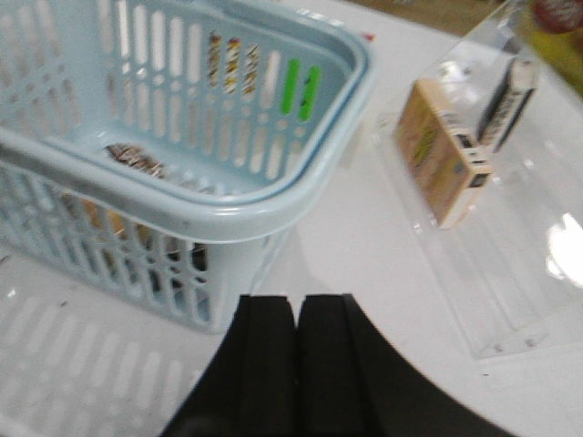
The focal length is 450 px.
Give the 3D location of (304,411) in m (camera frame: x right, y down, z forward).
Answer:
(0.003, 0.034, 0.075)

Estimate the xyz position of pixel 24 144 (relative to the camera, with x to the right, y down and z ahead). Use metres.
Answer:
(-0.133, -0.032, 0.228)

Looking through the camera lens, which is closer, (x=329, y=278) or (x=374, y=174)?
(x=329, y=278)

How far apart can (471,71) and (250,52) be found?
292 mm

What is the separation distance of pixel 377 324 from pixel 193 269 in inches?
7.47

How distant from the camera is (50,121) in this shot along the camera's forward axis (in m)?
0.447

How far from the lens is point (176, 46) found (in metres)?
0.424

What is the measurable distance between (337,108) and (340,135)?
28 millimetres

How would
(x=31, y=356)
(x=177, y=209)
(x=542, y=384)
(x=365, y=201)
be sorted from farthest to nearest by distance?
(x=365, y=201) > (x=542, y=384) > (x=31, y=356) > (x=177, y=209)

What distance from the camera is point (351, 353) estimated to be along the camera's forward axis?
0.294ft

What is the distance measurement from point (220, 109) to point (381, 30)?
0.460 meters

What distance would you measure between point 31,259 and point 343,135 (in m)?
0.300

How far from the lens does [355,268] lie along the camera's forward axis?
0.438 m

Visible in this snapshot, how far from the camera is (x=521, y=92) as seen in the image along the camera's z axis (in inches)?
16.23

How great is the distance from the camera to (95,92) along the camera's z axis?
1.556 feet

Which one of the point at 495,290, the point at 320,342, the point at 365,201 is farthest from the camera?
the point at 365,201

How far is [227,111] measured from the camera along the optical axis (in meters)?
0.432

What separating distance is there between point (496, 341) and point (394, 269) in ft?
0.351

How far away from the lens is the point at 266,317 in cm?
10.1

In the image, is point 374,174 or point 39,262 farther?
point 374,174

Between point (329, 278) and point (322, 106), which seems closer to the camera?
point (322, 106)

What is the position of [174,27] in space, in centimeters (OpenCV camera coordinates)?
(-10.3, -16.3, 40.8)

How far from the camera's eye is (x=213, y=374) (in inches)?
3.23
